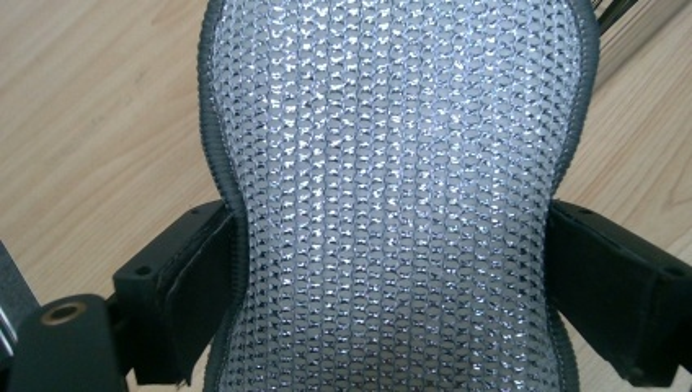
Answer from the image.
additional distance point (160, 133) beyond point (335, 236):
139 millimeters
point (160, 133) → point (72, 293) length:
106 millimeters
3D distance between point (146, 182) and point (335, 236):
179 millimeters
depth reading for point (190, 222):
77 millimeters
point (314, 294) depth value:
78 millimeters
